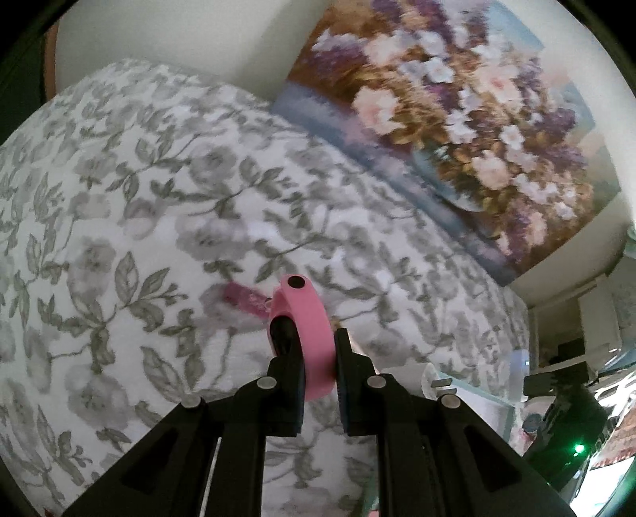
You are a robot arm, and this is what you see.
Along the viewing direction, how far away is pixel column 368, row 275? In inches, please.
11.2 inches
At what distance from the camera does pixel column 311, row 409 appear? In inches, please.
7.9 inches
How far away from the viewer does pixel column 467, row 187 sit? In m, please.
0.331 metres
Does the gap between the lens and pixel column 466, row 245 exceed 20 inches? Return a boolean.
false
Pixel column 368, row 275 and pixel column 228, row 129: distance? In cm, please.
28.0 centimetres
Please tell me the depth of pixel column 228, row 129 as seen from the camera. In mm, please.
290 millimetres
